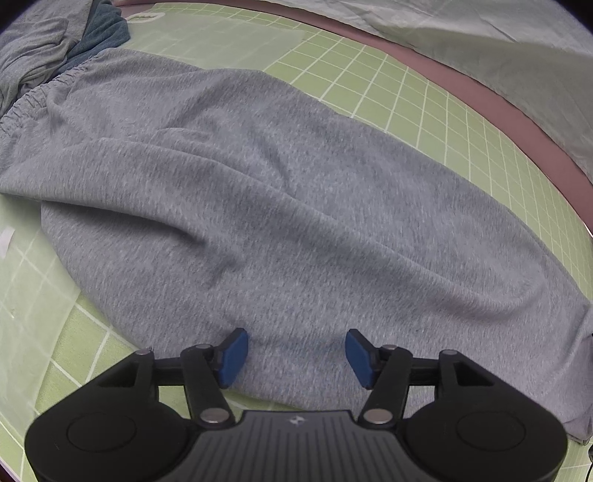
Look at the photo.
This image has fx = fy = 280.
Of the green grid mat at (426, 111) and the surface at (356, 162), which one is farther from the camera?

the green grid mat at (426, 111)

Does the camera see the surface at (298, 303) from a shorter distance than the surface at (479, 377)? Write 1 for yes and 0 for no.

0

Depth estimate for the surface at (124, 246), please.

14.5 cm

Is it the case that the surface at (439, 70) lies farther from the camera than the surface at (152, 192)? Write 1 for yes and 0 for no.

1

